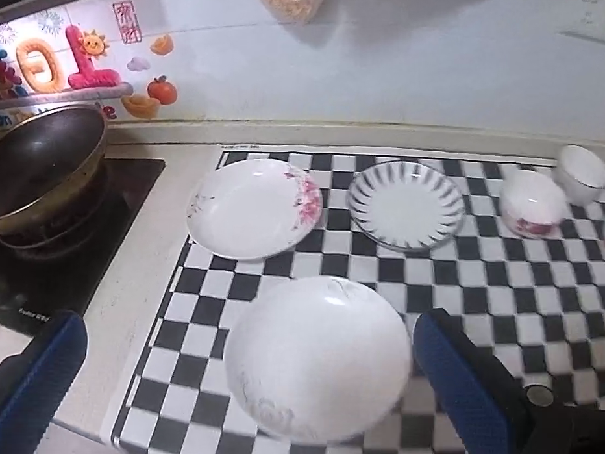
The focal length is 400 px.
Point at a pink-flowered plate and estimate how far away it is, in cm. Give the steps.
Position in the image: (254, 208)
Endpoints: (188, 220), (321, 199)
Size in the image = sqrt((321 - 188)^2 + (220 - 199)^2) = 135 px
Physical size ≈ 22.2 cm
Distance from the camera = focal length * physical size / size in the image = 400 * 22.2 / 135 = 65.8 cm
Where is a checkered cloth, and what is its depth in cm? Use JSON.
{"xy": [539, 325], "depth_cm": 41.7}
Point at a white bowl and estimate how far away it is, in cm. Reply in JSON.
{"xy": [582, 173], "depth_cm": 55.6}
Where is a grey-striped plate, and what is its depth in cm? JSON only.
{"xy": [407, 206], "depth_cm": 61.4}
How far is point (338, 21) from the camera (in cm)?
57.2
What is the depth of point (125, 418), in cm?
43.3
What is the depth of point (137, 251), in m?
0.627
